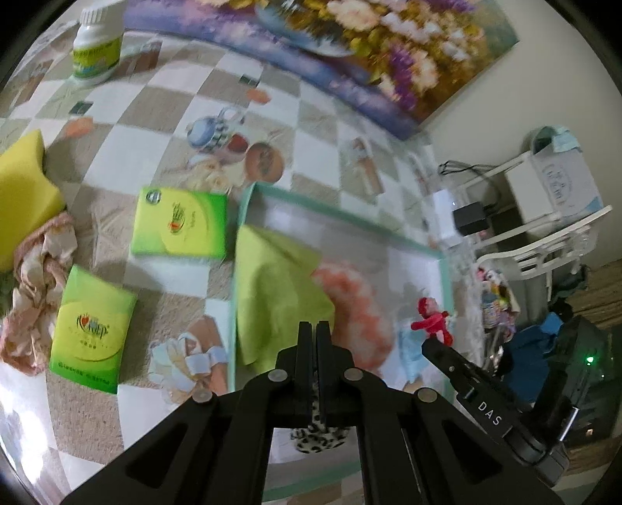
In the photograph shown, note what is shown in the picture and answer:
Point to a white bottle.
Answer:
(95, 46)

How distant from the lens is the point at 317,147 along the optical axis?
25.6 cm

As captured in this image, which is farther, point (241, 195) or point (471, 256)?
point (471, 256)

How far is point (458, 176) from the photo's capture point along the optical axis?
0.58m

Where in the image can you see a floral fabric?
(39, 280)

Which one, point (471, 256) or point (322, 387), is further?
point (471, 256)

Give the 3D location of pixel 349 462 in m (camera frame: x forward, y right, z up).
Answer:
(0.174, 0.039, -0.194)

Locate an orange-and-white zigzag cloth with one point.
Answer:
[358, 306]

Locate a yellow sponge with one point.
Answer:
(23, 194)

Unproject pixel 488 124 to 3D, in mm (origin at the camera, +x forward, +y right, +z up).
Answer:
(400, 459, 365)

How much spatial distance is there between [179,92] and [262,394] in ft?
0.91

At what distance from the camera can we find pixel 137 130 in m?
0.14

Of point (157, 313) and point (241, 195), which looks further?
point (241, 195)

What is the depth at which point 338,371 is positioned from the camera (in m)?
0.09

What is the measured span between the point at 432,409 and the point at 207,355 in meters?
0.14

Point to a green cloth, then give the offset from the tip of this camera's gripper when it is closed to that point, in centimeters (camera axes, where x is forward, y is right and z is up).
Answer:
(276,291), offset (1.2, -2.0, 2.0)

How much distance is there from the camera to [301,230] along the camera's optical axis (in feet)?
0.69

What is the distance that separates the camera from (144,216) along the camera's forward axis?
121mm

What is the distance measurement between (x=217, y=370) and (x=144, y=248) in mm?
95

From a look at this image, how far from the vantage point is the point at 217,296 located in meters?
0.16

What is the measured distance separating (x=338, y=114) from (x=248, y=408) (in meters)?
0.37

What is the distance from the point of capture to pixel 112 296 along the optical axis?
0.325 ft
